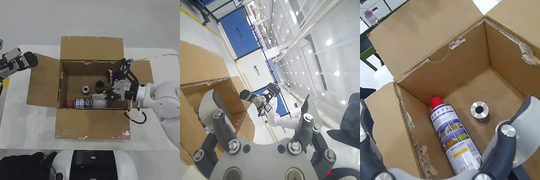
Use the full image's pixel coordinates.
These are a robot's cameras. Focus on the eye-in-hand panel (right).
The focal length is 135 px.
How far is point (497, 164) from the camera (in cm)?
6.0
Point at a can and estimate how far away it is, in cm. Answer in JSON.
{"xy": [452, 137], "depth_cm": 27.3}
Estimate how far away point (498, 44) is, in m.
0.268
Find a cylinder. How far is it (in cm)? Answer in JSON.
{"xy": [479, 112], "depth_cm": 30.3}
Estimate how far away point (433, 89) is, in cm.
35.0
